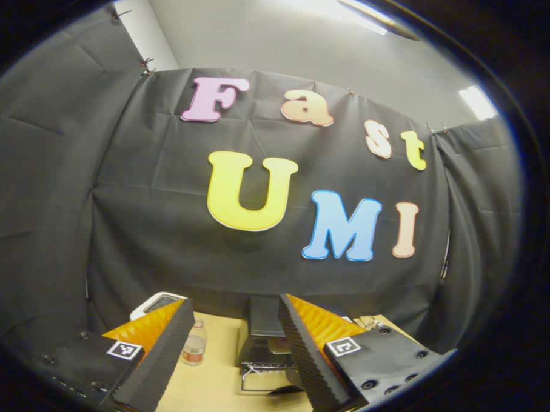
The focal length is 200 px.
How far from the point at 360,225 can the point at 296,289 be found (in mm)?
420

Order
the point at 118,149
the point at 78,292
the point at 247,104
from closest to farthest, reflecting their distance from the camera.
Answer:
the point at 78,292 → the point at 118,149 → the point at 247,104

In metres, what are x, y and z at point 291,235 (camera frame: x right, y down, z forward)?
(0.069, 0.129, 0.754)

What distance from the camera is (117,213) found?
60.3 cm

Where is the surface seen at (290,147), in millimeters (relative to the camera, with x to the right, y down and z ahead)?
(77, -282, 800)

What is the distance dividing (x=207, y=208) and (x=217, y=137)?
0.35m

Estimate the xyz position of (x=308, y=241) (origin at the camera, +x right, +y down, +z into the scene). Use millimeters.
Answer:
(139, 159, 767)

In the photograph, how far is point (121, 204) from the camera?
2.004 feet

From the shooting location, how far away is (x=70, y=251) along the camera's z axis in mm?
383

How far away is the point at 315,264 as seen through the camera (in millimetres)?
768

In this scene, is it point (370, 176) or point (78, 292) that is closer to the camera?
point (78, 292)

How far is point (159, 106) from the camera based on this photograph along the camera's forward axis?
2.295 feet

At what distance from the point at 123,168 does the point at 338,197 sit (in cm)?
93.1

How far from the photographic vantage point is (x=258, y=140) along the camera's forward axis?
0.78 m

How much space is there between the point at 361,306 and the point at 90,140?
4.924 feet

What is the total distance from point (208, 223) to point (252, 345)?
1.650 ft

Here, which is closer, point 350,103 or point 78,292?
point 78,292

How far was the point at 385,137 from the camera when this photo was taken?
2.969 feet

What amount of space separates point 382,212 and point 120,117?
4.502 feet

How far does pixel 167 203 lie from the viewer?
2.187 feet

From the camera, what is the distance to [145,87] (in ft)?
2.23

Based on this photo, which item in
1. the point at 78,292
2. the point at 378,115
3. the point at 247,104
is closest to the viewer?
the point at 78,292

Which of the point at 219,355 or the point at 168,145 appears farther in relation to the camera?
the point at 168,145
